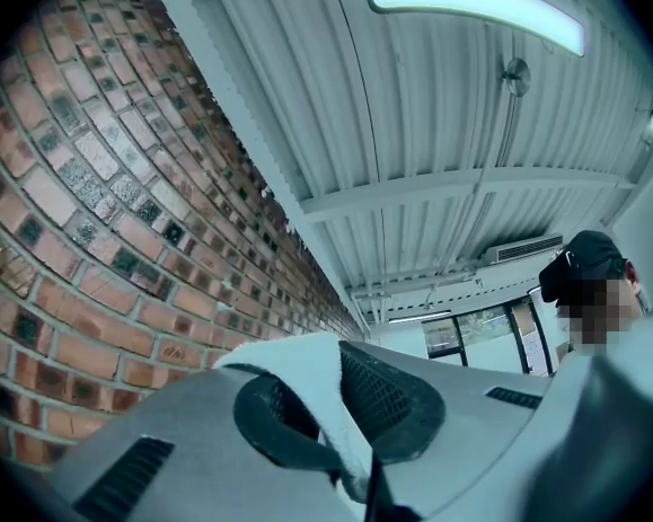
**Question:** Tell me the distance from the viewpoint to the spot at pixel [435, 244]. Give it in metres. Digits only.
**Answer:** 1.855

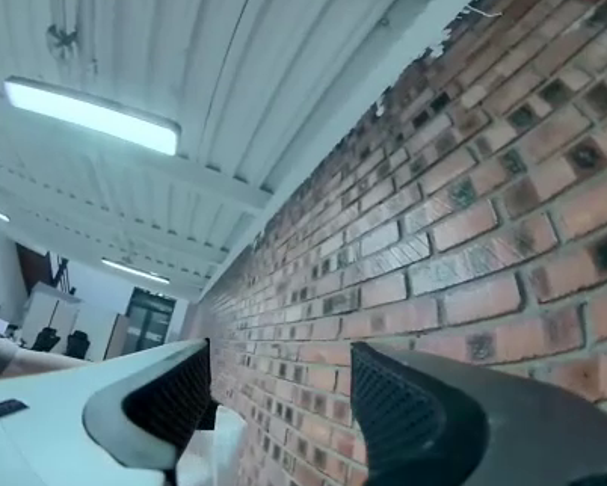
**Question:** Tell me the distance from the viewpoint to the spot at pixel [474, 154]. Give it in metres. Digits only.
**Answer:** 0.342

